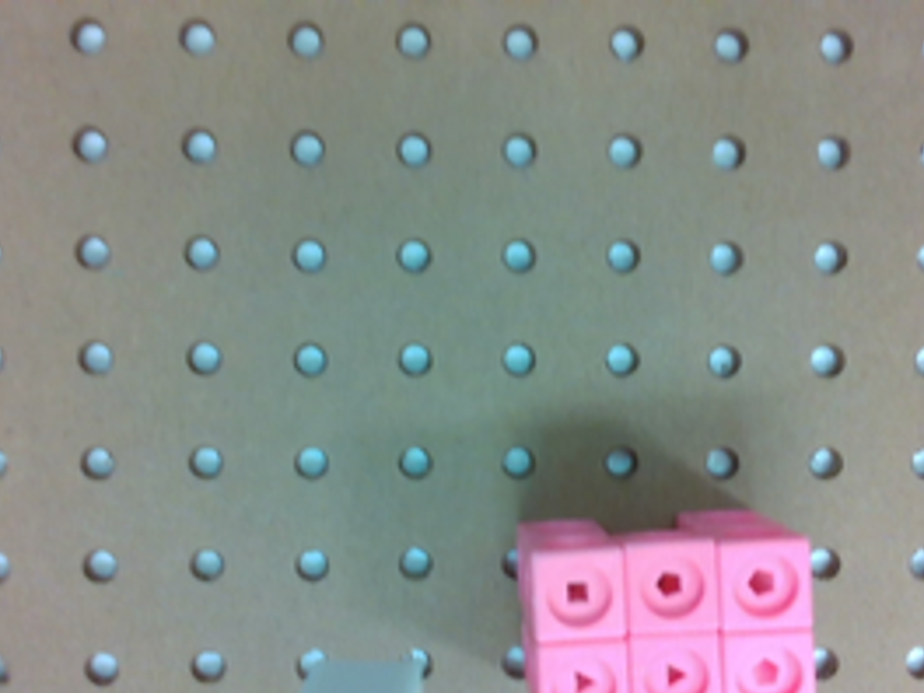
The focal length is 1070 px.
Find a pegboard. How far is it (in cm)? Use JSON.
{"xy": [719, 271], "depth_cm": 26.4}
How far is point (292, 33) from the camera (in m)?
0.256
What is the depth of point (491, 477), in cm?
26.4
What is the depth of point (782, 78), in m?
0.260
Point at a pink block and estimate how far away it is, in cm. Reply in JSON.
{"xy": [677, 670], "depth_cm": 23.0}
